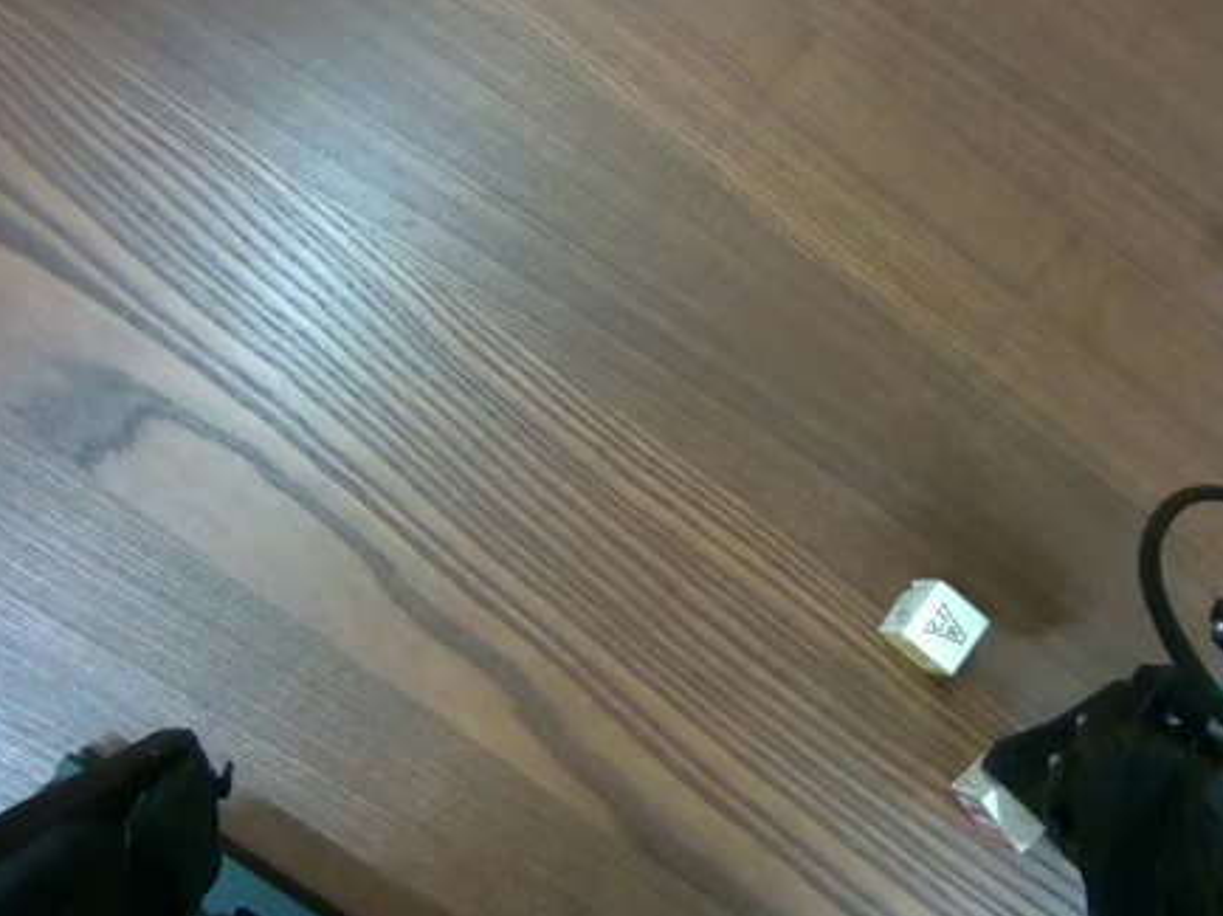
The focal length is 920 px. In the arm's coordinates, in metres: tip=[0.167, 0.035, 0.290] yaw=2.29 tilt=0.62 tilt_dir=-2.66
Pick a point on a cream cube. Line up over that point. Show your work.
Cream cube: pixel (931, 627)
Where the gripper would land: (535, 634)
Error right in the image ≈ 0.167 m
Error up in the image ≈ 0.005 m
Image right, in the arm's axes = (cos(yaw), sin(yaw)) = (cos(2.29), sin(2.29)) = (-0.659, 0.752)
Image up, in the arm's axes = (-sin(yaw), cos(yaw)) = (-0.752, -0.659)
Move = error right · image right + error up · image up = 0.167 · (-0.659, 0.752) + 0.005 · (-0.752, -0.659) = (-0.114, 0.122) m
New position = tip + move = (0.167, 0.035) + (-0.114, 0.122) = (0.053, 0.157) m
Distance to move = √((-0.114)² + 0.122²) = 0.167 m
Lined up before the move (within 0.02 m)? 0.167 ≥ 0.02, so no
